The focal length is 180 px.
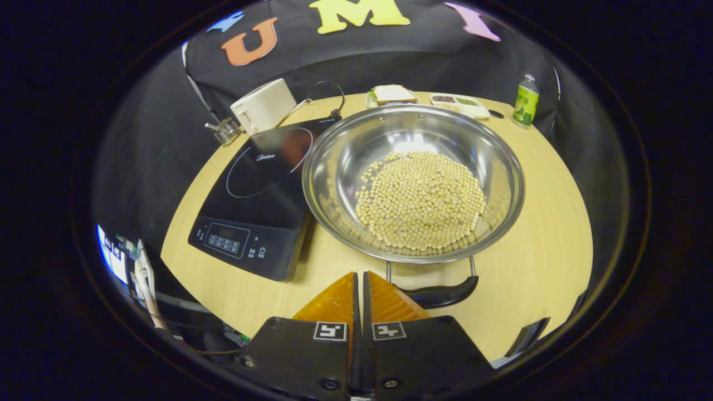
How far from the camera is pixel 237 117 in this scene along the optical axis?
39.3cm

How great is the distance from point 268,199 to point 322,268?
5.34 inches

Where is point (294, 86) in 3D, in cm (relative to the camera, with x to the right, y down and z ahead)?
(-26.8, -57.2, 57.2)

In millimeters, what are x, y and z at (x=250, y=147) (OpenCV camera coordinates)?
(-251, -153, 348)

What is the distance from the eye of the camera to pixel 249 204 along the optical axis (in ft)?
0.788

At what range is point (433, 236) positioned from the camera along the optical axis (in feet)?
0.663

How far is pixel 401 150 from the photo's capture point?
0.285 m

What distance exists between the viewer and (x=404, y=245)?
0.203 m

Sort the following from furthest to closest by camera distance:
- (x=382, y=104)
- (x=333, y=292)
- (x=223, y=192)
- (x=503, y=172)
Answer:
1. (x=382, y=104)
2. (x=223, y=192)
3. (x=503, y=172)
4. (x=333, y=292)

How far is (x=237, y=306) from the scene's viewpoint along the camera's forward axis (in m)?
0.194

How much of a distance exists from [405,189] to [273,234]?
0.191 meters

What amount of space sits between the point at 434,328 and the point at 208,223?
1.145 ft

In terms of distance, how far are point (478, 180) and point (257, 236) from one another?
324mm

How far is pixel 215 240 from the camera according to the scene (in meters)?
0.211

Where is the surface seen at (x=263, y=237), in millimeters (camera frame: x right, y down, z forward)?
(-120, 47, 203)

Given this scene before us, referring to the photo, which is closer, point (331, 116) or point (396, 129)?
point (396, 129)

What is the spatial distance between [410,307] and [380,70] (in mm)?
795

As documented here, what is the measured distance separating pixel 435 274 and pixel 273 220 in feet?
0.716

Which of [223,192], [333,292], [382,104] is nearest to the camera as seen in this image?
[333,292]

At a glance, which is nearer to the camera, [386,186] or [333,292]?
[333,292]

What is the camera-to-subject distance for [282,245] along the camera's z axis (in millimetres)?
193

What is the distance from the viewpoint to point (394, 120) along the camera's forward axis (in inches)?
10.73
